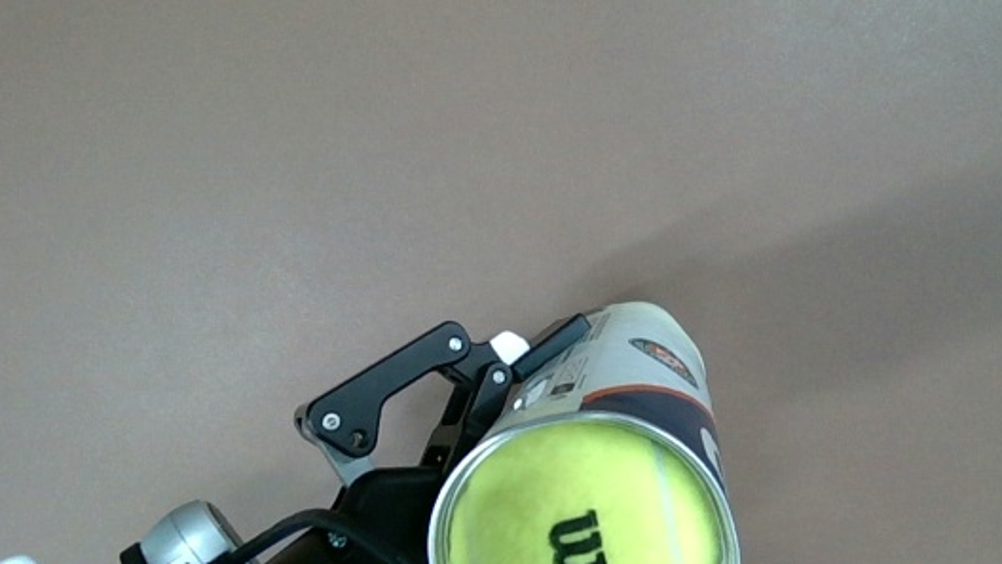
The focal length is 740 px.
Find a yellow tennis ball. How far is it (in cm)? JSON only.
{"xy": [587, 551], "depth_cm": 16.6}
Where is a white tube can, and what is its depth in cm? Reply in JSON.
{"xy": [651, 363], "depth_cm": 20.8}
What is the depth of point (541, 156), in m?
0.357
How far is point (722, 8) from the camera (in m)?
0.334
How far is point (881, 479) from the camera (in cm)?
38.0
